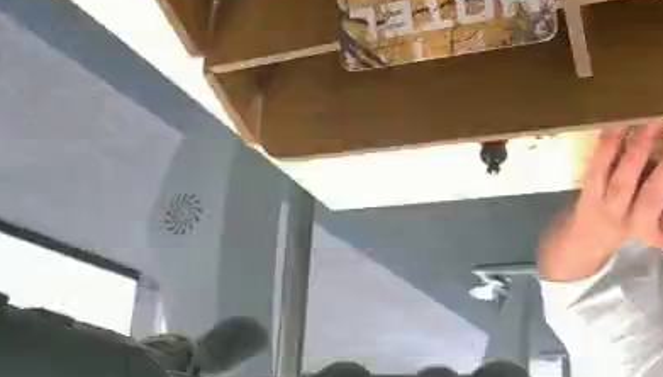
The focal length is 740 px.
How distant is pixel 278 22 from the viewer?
202 mm

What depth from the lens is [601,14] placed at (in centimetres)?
19.2

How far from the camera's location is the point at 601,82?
18.5 centimetres

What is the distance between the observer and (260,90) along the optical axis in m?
0.229

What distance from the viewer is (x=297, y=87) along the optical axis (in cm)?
22.5

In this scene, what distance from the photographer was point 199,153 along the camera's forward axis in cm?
157.0

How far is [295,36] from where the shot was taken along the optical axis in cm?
19.8
